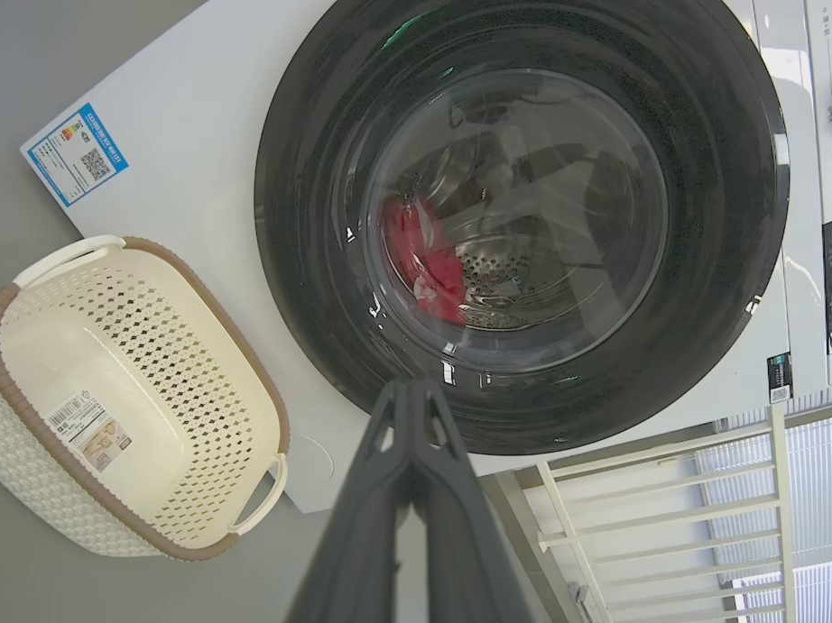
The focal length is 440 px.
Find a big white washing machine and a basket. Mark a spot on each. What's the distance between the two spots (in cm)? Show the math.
Big white washing machine: at (550, 204), depth ~ 43.4 cm
Basket: at (112, 407), depth ~ 45.7 cm
Gap across the image ~ 50.3 cm
Depth gap = 45.7 - 43.4 = 2.3 cm
Total distance = sqrt(gap across the image**2 + depth gap**2) = sqrt(50.3**2 + 2.3**2) = 50.4 cm
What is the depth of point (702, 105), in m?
0.322
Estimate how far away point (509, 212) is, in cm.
45.1
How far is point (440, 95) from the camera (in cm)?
37.9
